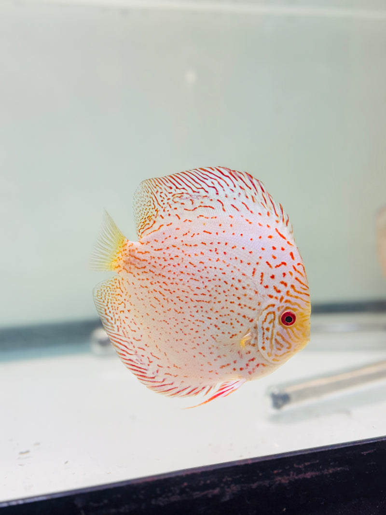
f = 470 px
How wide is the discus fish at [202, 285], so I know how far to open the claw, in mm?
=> 125 millimeters
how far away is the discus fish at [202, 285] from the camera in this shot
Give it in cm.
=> 24.9 centimeters
